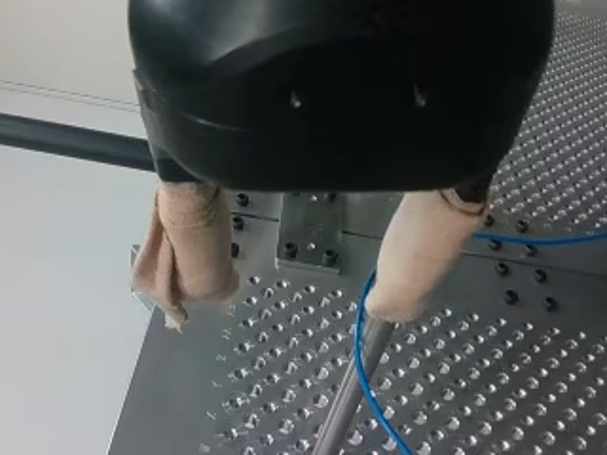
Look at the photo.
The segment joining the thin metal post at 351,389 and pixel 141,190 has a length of 138cm.
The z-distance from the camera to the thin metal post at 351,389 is 25cm.
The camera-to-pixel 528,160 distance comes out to 61cm.
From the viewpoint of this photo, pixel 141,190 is 154cm away.
